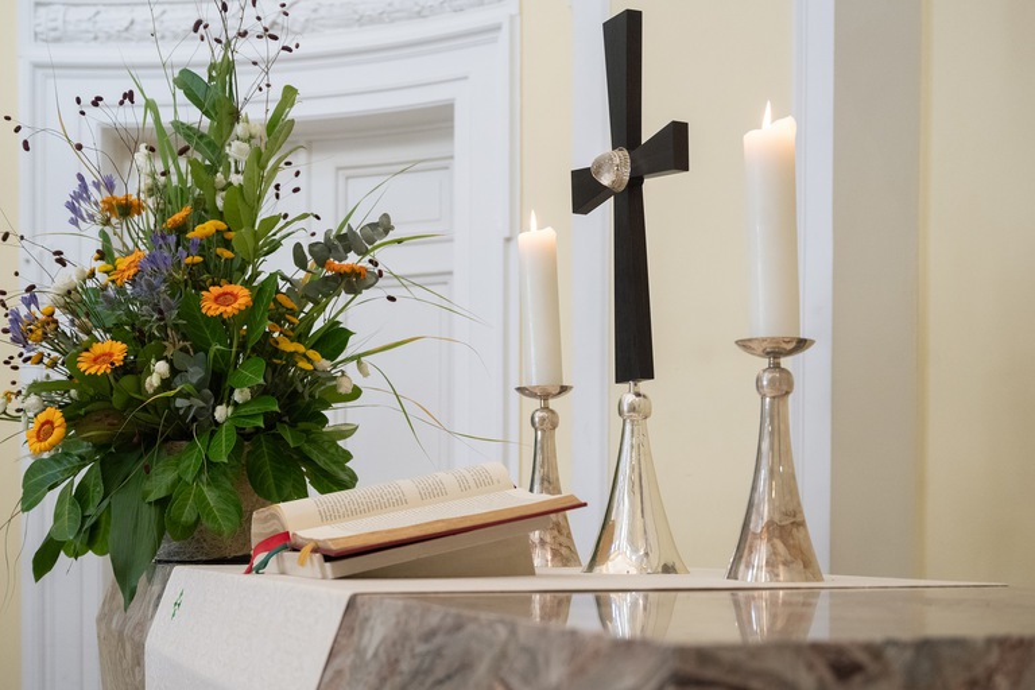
Longest visible extent of the silver candlestick at <775, 481>? Use a full sentence. Answer: Based on the photo, the length of the silver candlestick at <775, 481> is estimated at 0.7 feet.
Longest visible extent of the book page at <431, 522>? Use a full sentence. Answer: Based on the photo, the length of the book page at <431, 522> is estimated at 0.8 feet.
Longest visible extent of the green leaf at <134, 534>? Use a full sentence. Answer: Based on the photo, the length of the green leaf at <134, 534> is estimated at 0.5 feet.
Longest visible extent of the dark wooden cross at <631, 193>? Use a full sentence. Answer: Based on the photo, the length of the dark wooden cross at <631, 193> is estimated at 1.4 feet.
Longest visible extent of the white candle at <771, 228>? Use a full sentence. Answer: Based on the photo, the length of the white candle at <771, 228> is estimated at 0.7 feet.
Would you say the green leaf at <134, 534> is wider than 0.33 feet? Yes or no? Answer: No
teleop here, will the dark wooden cross at <631, 193> fit between the pads at 0.3 feet open? Yes or no? Answer: No
ok so the dark wooden cross at <631, 193> and the open book at <411, 527>, which one is further away from the camera in this shot
Use a full sentence. Answer: Of the dark wooden cross at <631, 193> and the open book at <411, 527>, the more remote from the camera is the dark wooden cross.
